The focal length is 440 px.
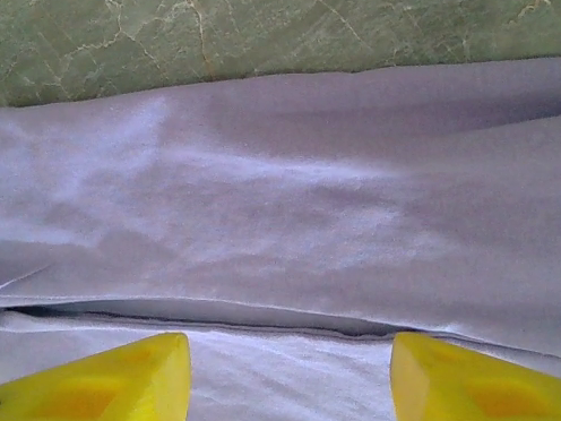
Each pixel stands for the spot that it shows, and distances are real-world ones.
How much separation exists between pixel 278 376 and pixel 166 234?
86 mm

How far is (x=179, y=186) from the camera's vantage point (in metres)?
0.185

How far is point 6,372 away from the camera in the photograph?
0.958 feet

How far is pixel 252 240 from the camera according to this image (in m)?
0.186

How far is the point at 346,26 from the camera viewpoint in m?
0.138

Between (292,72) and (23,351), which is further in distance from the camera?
(23,351)

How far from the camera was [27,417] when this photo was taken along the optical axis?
62 millimetres

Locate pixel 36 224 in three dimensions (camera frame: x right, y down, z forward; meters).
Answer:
(-0.122, 0.007, 0.224)

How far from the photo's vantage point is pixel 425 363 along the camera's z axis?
0.249 ft

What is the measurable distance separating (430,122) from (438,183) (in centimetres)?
2.3

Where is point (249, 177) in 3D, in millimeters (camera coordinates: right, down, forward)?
(-12, -13, 173)

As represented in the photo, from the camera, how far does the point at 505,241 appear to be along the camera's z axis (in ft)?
0.499

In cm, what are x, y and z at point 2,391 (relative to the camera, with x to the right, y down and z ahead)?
(-4.2, 2.7, 6.9)

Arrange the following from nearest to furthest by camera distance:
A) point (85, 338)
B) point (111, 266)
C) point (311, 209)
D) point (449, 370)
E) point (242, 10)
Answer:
point (449, 370) → point (242, 10) → point (311, 209) → point (111, 266) → point (85, 338)

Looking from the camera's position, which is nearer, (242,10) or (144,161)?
(242,10)

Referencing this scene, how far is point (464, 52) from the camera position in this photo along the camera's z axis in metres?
0.131

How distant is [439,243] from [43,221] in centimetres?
18.5

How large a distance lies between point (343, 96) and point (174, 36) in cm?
6.6

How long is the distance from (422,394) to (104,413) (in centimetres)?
4.9

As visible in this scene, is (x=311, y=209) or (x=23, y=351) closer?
(x=311, y=209)

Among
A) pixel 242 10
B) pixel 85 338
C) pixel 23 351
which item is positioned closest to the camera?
pixel 242 10

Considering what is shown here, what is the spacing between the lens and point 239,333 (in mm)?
207

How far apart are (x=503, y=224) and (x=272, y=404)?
5.67 inches
